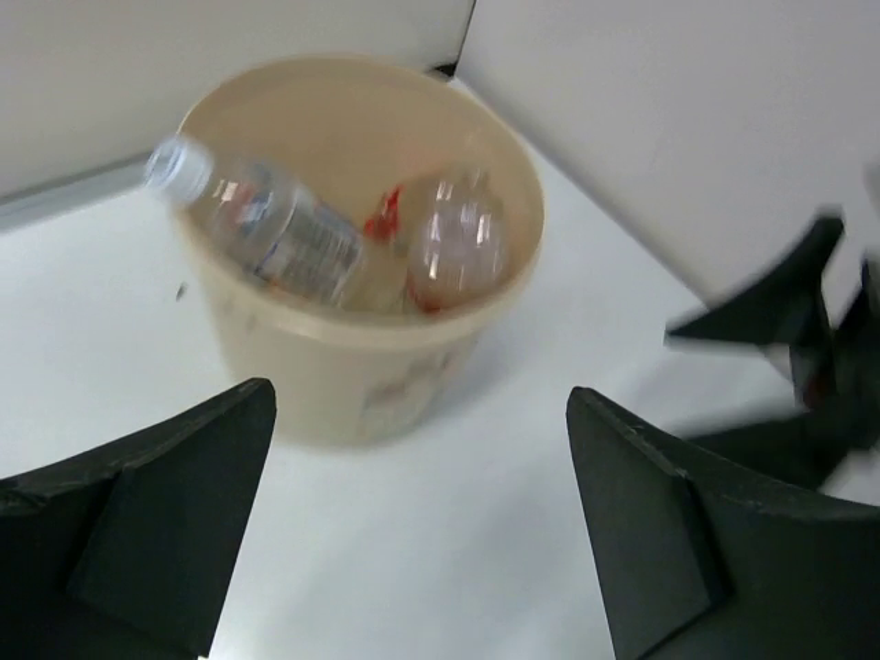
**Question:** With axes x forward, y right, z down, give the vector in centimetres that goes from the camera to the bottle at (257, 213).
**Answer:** (28.9, -9.8, -6.5)

